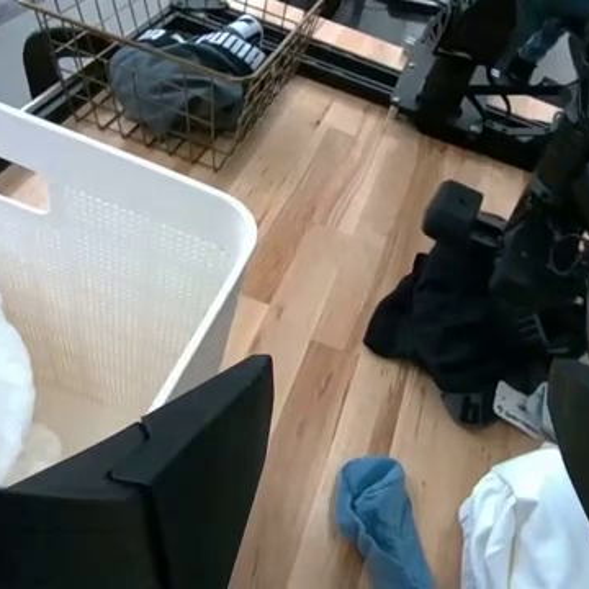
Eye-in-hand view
Q: Looking at this photo's reflection in a mirror, which side of the picture is the white cloth seen at (530, 542) on, left or right?
A: left
Q: What sign is the white cloth seen at (530, 542)'s horizontal offset from centre if leftward counts as positive, positive or negative?
A: negative
